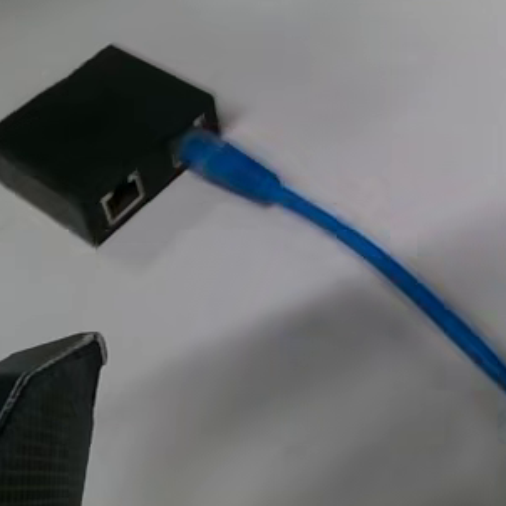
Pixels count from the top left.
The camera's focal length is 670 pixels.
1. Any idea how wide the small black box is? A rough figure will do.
around 6cm
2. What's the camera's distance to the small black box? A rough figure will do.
around 18cm
